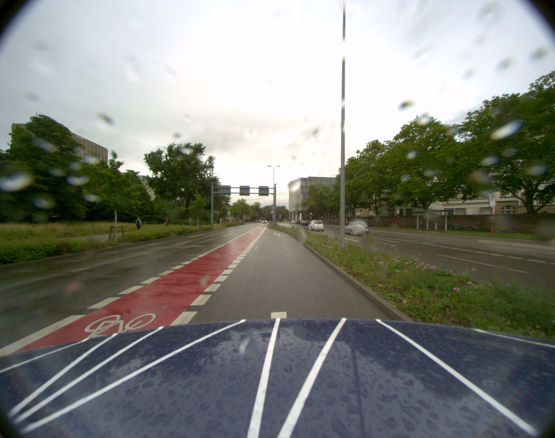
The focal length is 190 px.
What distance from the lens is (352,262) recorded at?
6.35 m

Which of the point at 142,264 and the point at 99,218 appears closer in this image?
the point at 142,264

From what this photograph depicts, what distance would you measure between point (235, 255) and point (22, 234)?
618 inches

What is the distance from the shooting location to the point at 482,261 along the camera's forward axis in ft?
26.6

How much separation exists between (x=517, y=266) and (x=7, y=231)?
26447 millimetres

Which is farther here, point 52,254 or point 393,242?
point 393,242

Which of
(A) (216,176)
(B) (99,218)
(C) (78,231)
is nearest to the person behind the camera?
(C) (78,231)

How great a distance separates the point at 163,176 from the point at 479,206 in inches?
2847

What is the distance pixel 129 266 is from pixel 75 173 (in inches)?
736

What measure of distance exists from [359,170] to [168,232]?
37102 mm

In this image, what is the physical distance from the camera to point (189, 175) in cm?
3981

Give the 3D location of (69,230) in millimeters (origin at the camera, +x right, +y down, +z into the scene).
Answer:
(-16807, 755, 15693)

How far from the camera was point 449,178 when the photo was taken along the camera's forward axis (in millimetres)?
24766

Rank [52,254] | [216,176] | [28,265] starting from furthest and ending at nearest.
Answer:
[216,176]
[52,254]
[28,265]

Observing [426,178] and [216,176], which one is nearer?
[426,178]

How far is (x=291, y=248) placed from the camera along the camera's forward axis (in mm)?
10938

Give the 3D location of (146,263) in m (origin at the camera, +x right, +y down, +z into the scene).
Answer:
(-5.46, 1.73, 8.05)

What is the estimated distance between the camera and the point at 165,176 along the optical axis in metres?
44.9

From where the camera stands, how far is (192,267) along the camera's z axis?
719 cm

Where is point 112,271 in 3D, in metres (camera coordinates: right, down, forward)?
(-5.77, 1.74, 6.76)

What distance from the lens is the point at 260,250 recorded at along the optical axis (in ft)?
34.2

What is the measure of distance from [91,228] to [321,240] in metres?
22.3

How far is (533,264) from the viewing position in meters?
7.55
